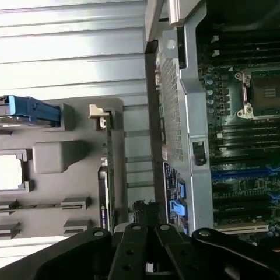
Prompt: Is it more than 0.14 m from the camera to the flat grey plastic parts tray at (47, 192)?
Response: yes

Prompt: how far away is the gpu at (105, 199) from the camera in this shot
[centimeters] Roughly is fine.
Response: 27

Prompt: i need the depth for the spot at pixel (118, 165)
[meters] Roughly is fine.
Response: 0.35

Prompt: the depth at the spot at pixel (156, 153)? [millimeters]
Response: 336

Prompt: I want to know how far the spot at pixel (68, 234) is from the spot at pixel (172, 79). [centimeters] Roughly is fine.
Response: 25

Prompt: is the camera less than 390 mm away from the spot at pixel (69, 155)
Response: yes

